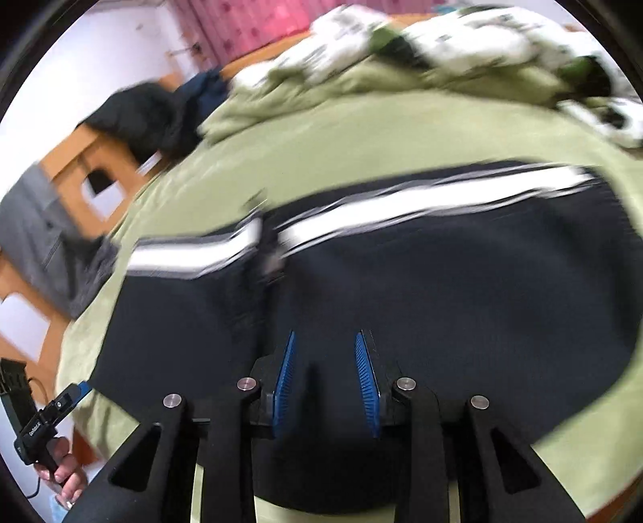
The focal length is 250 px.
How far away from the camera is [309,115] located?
1.810 feet

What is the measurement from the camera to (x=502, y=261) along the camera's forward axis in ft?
0.51

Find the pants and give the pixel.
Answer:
[442, 302]

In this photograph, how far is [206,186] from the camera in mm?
463

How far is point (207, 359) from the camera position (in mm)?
182

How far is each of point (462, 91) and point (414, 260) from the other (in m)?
0.59

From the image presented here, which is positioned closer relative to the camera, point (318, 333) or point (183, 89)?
point (318, 333)

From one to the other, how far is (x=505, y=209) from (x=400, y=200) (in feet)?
0.33

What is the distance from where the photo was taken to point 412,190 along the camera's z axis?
0.714ft

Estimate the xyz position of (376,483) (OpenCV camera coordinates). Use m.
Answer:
(0.029, 0.118, 0.102)

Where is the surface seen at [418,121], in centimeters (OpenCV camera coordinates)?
(16.5, -27.6, 36.4)

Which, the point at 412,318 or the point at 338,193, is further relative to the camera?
the point at 338,193

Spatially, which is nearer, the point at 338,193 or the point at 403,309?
the point at 403,309

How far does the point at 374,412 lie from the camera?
0.07 m

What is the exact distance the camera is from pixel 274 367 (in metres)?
0.09

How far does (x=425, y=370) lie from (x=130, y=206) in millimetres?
903

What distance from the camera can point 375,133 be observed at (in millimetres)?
372

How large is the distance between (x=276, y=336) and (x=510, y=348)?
16.8cm
